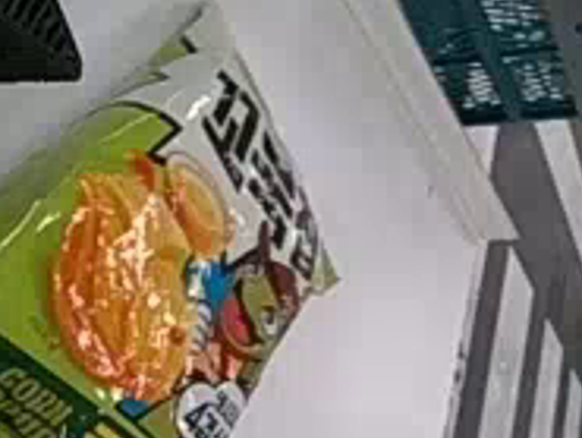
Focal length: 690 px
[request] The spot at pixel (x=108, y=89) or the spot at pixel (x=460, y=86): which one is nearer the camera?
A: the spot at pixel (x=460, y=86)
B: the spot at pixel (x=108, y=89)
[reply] B
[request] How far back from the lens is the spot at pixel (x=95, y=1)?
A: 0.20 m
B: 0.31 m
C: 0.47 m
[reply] B
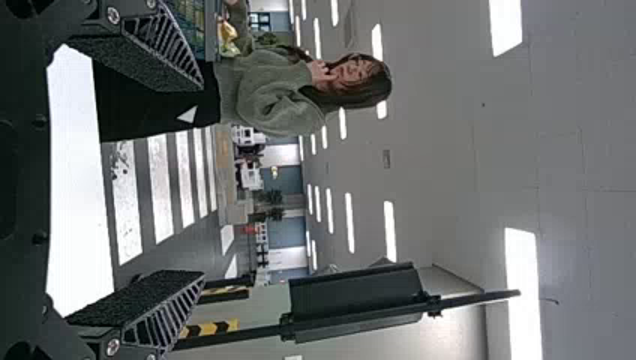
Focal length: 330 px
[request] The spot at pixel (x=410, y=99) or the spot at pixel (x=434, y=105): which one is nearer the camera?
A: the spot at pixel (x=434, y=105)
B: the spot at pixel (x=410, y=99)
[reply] A
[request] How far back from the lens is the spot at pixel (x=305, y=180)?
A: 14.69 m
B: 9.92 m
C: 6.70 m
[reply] B
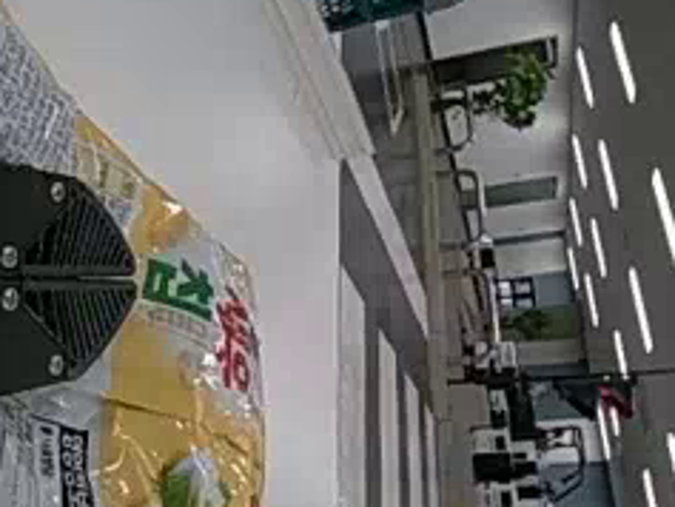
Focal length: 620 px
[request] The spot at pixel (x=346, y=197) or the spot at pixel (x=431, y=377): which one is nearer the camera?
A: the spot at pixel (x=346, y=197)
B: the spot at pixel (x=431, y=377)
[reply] A
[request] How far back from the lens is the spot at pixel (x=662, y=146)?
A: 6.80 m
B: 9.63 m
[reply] A
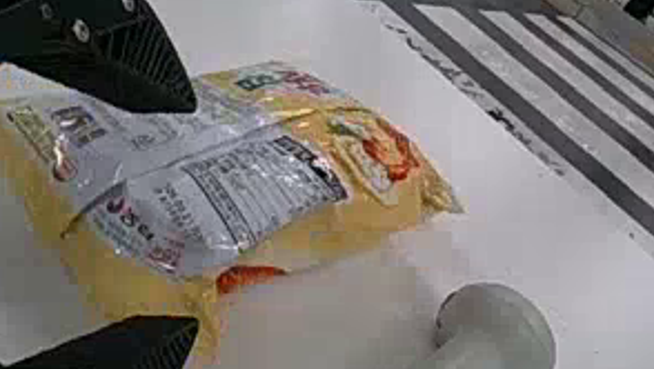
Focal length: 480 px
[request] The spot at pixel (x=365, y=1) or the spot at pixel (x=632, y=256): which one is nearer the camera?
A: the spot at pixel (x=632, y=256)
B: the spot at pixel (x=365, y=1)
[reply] A
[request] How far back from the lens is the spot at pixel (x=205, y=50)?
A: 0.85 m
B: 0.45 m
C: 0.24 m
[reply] B
